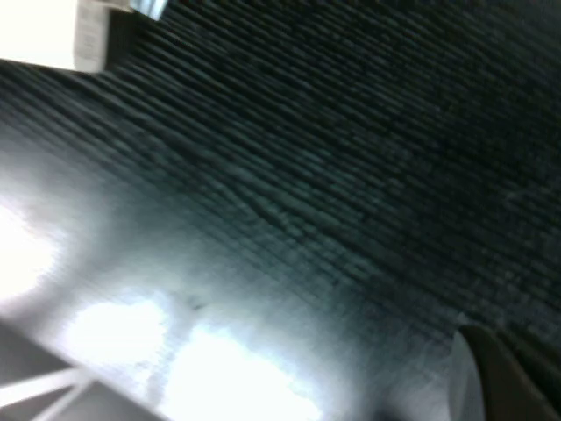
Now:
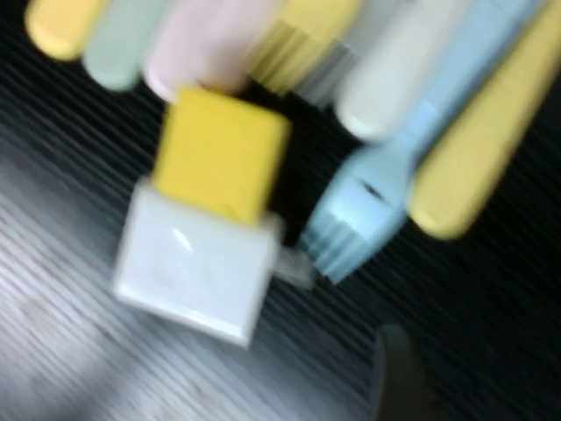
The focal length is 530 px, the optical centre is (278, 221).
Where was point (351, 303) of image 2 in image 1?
[181, 49]
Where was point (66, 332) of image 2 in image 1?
out of view
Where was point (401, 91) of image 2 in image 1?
out of view
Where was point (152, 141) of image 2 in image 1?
out of view
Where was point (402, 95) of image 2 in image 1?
out of view
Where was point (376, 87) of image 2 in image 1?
out of view
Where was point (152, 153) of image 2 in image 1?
out of view
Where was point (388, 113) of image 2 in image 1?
out of view
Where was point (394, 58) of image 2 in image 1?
out of view
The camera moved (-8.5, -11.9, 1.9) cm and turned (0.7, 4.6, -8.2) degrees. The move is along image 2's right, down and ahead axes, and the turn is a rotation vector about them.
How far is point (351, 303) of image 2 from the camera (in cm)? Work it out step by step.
Same point in image 1: (181, 49)
Lens distortion: small
With the camera's turn undone = (181, 49) rotated by (-0.7, -4.6, 8.2) degrees = (163, 38)
Shift in y = 38 - 303 = -265 px
Pixels from centre = 38 - 221 = -183 px
Depth = (focal length * move down - pixels from centre * move ahead) / shift = (530 * (-11.9) - (-183) * 1.9) / (-265) = (-6307 - (-347.7)) / (-265) = -5959.3 / (-265) = 22.5 cm
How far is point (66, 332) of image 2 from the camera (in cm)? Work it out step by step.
Same point in image 1: out of view, so can't triangulate
Estimated depth ≈ 24.3 cm
